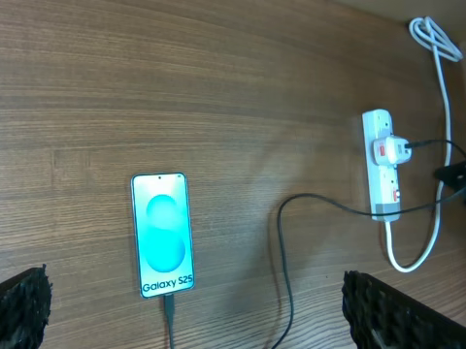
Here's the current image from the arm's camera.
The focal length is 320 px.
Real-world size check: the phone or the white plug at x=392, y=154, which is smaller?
the white plug
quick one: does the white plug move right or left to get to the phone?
left
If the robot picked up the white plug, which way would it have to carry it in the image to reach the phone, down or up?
down
